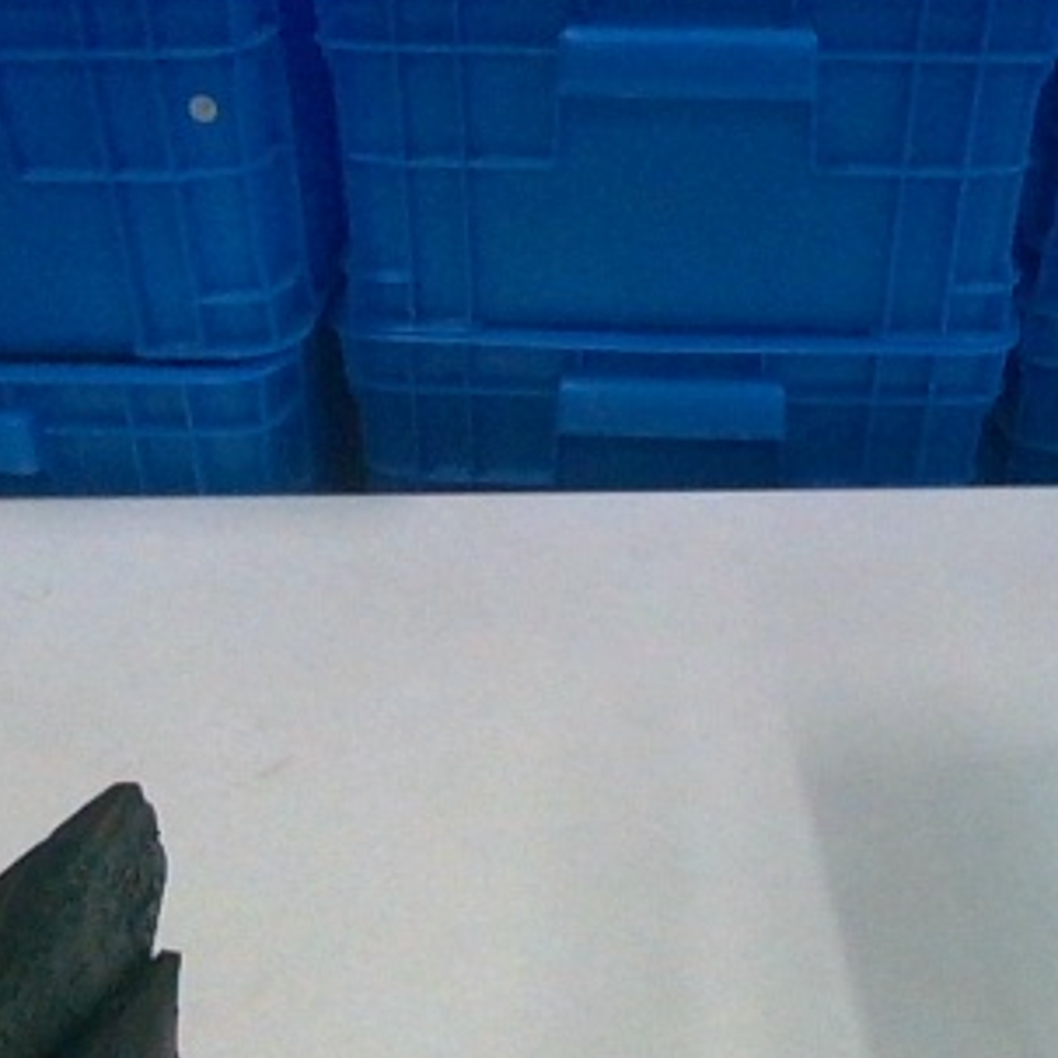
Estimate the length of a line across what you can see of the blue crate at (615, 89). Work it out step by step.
Real span ≈ 28.5 cm
Edge pixels: (336, 89), (1038, 89)
Span in pixels = 1038 − 336 = 702 px
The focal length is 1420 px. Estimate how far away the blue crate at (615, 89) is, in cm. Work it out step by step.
Depth = focal length × real span ÷ span in pixels = 1420 × 28.5 ÷ 702 = 57.6 cm
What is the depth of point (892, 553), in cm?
56.9
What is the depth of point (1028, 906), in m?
0.409
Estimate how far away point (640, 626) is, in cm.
52.9
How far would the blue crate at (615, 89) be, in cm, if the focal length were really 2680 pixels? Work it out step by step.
Depth = focal length × real span ÷ span in pixels = 2680 × 28.5 ÷ 702 = 108.8 cm
